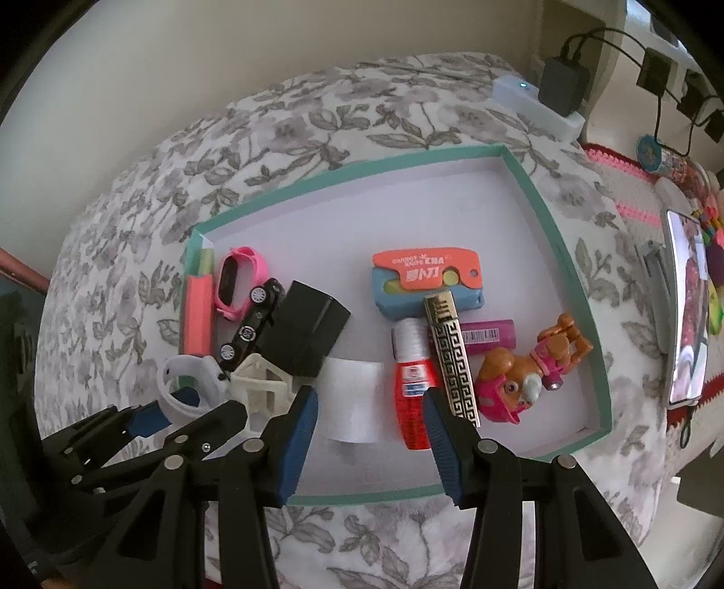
Question: When you look at this picture and think about how far things are from the camera, which would you say is nearer, the surface at (x=591, y=300) or the surface at (x=362, y=119)? Return JSON.
Answer: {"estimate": "surface at (x=591, y=300)"}

Question: Please determine whether the surface at (x=566, y=502) is closer to the camera than the surface at (x=572, y=289). Return JSON.
Answer: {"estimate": true}

Question: Distance of the surface at (x=433, y=110) from the lens, in meters? Return JSON.
Answer: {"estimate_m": 0.244}

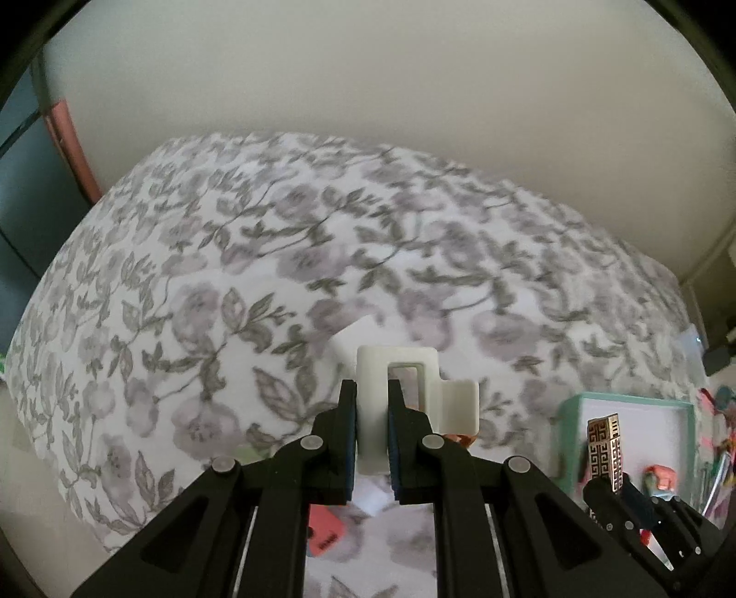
Question: When you look at this picture and think about how far things are from the camera, which would you say is nearer, the surface at (x=172, y=305) or the surface at (x=511, y=535)? Return JSON.
Answer: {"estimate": "surface at (x=511, y=535)"}

Question: Please determine whether the surface at (x=254, y=112) is closer to the camera than the surface at (x=203, y=364). Return JSON.
Answer: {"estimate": false}

Question: Distance of the surface at (x=269, y=200) from the lens, in meters? Return JSON.
Answer: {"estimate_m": 0.338}

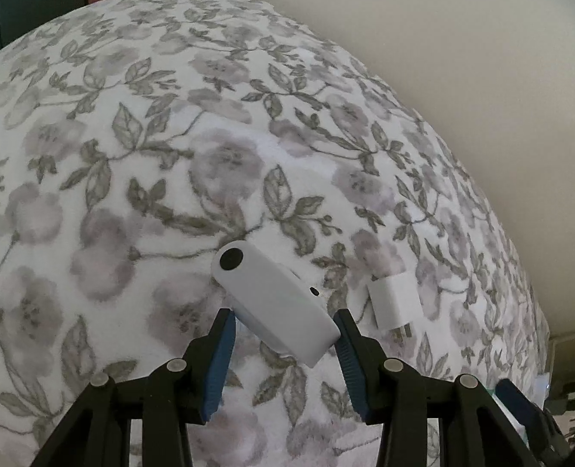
Question: When you look at this picture and think about how far things are from the camera, which would you say is nearer, the surface at (x=402, y=181) or the surface at (x=164, y=357)? Return JSON.
Answer: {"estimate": "surface at (x=164, y=357)"}

Question: Please determine whether the surface at (x=101, y=227) is closer to the camera than the surface at (x=292, y=133). Return JSON.
Answer: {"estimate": true}

Question: Distance of the surface at (x=148, y=56) from the lens, in meters? Return JSON.
Answer: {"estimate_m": 0.225}

